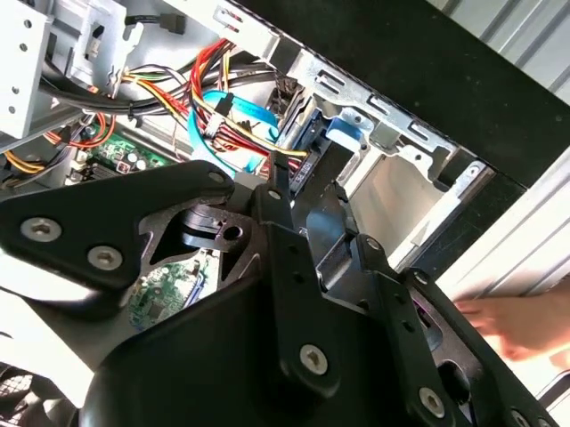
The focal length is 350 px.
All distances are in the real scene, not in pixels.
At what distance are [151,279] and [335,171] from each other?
291mm

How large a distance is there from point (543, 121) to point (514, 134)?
1.2 centimetres

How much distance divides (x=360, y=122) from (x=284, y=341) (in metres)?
0.12

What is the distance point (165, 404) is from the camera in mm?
54

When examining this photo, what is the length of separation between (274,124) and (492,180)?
0.408 ft

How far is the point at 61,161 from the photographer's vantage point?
1.046 feet

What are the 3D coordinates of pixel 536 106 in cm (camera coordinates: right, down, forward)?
(10.3, -4.3, 14.2)

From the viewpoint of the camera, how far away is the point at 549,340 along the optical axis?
36.2cm

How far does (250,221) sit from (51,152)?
299mm

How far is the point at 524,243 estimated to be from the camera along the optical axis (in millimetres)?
375

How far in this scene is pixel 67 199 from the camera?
2.98 inches

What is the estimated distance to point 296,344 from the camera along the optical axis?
0.216 feet

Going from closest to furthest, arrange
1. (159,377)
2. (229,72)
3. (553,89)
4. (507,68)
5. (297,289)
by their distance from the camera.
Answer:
(159,377) → (297,289) → (507,68) → (229,72) → (553,89)

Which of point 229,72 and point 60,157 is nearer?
point 229,72

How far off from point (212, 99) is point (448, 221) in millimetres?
140

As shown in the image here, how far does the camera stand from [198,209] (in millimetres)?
103

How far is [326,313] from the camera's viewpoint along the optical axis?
7.7cm

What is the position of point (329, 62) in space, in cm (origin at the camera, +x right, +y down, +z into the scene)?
(1.8, -5.9, 13.9)

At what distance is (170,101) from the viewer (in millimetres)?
242

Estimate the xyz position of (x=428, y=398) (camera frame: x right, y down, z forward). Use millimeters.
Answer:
(29, 37, 69)

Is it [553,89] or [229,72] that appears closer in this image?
[229,72]

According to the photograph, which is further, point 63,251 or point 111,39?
point 111,39

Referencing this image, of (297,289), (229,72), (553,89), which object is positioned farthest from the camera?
(553,89)
